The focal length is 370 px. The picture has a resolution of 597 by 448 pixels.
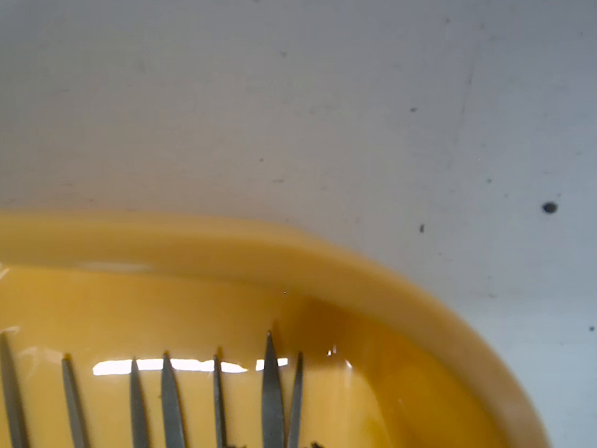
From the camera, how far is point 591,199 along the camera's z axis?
0.115m

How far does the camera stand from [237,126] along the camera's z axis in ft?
0.338

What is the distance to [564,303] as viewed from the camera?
121mm

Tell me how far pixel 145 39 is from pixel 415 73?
7.2cm

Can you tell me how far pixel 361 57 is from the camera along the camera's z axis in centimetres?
10.3

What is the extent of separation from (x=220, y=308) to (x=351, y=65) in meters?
0.074

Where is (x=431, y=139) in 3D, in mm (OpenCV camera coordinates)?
(36, -21, 108)

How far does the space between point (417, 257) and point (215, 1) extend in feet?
0.283

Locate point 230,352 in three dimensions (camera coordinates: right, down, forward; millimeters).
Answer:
(-22, 39, 113)

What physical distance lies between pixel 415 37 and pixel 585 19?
0.140ft

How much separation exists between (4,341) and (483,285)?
152mm

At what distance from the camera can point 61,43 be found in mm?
96

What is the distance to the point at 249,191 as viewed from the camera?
106 millimetres

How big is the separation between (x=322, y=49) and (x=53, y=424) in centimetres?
14.1

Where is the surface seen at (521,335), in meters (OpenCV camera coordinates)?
(0.071, 0.034, 0.122)

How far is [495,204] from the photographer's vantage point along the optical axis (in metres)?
0.113

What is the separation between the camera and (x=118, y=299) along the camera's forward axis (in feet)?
0.352

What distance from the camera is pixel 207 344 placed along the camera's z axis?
11.2 cm
